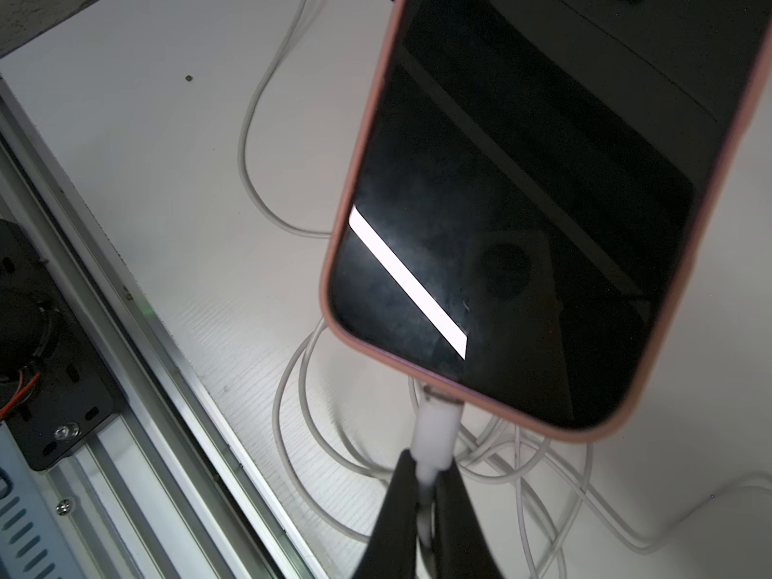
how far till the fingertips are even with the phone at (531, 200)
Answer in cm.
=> 1.2cm.
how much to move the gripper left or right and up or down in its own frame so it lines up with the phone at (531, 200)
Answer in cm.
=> 2.3cm right; 7.0cm up.
